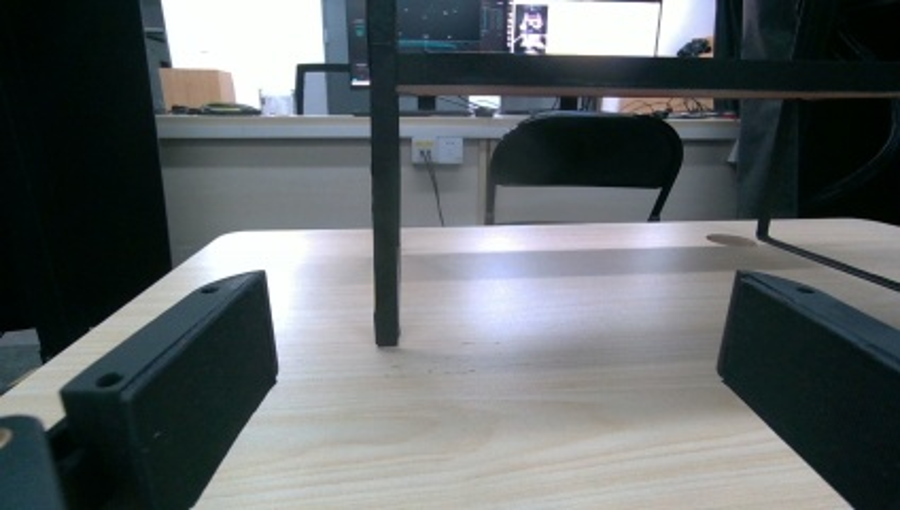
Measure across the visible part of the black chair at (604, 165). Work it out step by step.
Actual size ~ 43.5 cm
Edge pixels: (490, 168), (681, 163)
Size in pixels = sqrt((681 - 490)**2 + (168 - 163)**2) = 191 px
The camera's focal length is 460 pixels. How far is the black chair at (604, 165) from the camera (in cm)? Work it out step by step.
Depth = focal length * actual size / size in pixels = 460 * 43.5 / 191 = 104.8 cm
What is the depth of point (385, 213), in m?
0.271
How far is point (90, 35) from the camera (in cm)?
104.2
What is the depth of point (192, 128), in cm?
138.4
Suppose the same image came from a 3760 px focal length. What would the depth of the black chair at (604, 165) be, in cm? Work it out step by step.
Depth = focal length * actual size / size in pixels = 3760 * 43.5 / 191 = 856.3 cm
